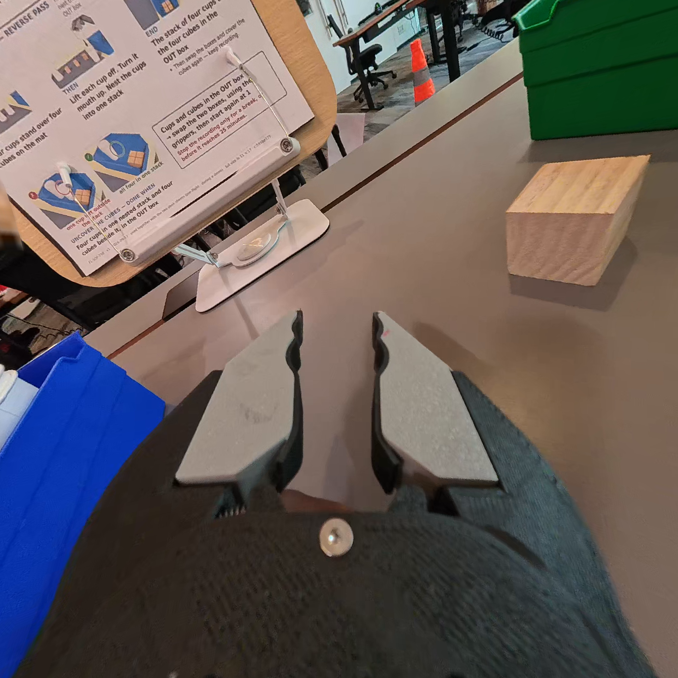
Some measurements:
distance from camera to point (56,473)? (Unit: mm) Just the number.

174

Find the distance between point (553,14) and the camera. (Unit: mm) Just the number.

215

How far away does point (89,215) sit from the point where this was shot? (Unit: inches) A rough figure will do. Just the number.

11

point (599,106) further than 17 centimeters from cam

yes

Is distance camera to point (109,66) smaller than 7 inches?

no

